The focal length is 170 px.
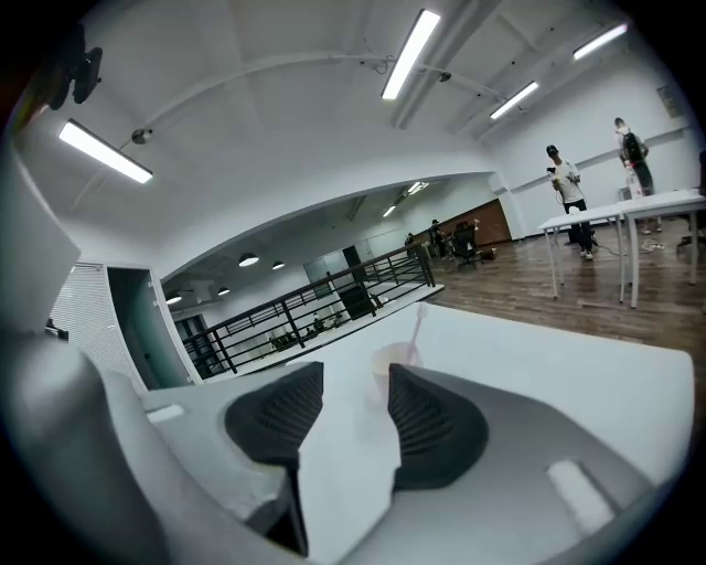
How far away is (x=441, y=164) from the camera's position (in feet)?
9.470

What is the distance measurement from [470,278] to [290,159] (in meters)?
3.762

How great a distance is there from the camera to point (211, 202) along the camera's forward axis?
6.681 ft

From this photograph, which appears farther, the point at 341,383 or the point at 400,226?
the point at 400,226

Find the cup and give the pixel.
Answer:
[394, 359]

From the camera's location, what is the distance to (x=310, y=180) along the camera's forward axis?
2.372 metres

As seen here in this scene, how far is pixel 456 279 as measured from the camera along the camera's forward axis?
3048mm

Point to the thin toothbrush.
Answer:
[417,326]

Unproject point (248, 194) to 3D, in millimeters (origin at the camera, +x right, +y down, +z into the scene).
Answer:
(-1655, -1330, 2175)

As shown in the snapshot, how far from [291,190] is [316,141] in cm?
101.4

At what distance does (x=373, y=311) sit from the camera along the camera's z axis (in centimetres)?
269.0

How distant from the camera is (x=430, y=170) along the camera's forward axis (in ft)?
9.275

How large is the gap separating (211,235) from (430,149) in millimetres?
4453

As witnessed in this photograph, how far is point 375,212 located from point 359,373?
244.22 inches

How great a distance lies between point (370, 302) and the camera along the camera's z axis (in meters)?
2.688

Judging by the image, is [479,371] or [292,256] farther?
[292,256]

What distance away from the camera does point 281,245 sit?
5557 mm

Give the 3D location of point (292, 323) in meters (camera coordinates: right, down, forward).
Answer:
(-0.965, 0.683, 2.456)

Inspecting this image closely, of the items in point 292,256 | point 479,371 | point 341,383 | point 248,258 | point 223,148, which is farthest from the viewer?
point 292,256
